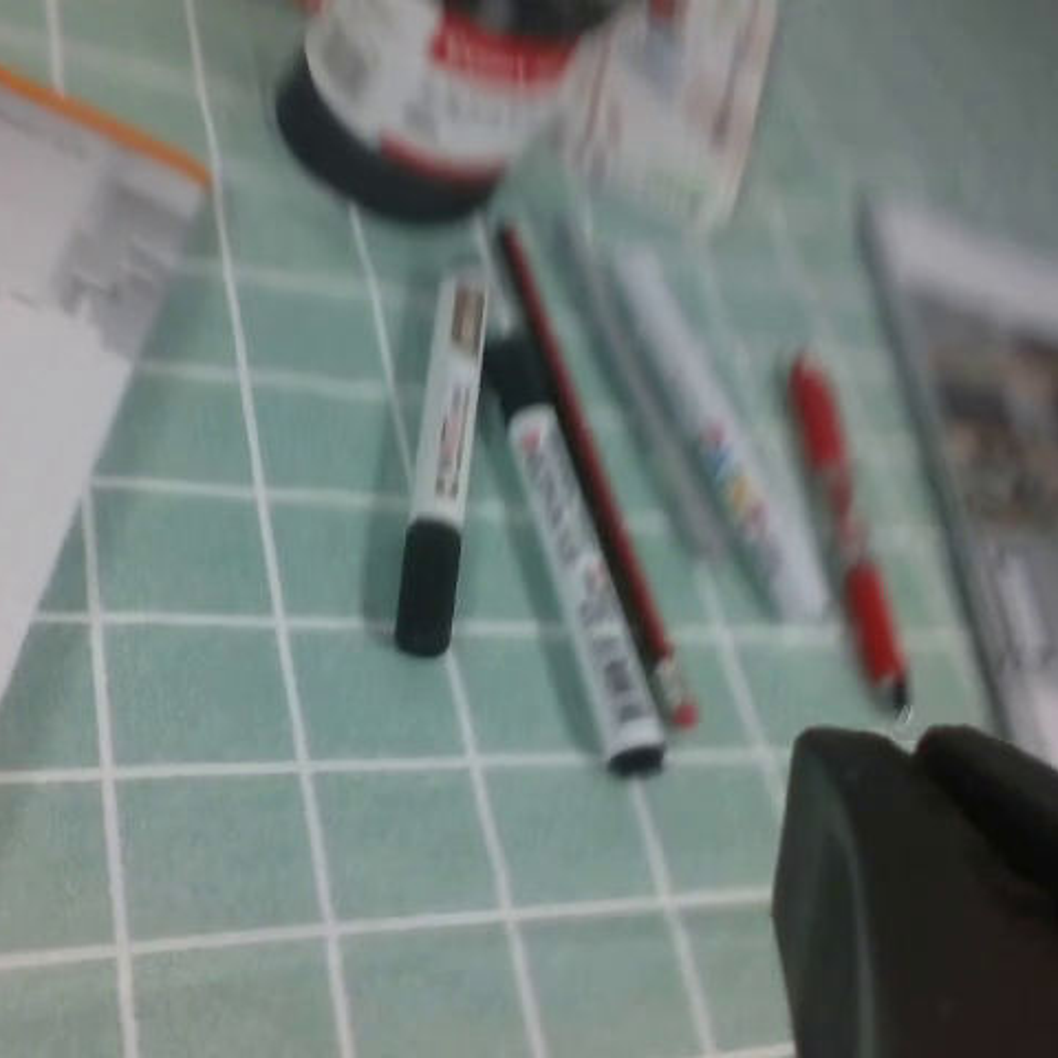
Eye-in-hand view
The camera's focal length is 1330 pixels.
the pen at x=437, y=452 depth estimate	39 cm
3D dist the pen at x=437, y=452 to the holder at x=419, y=91	11 cm
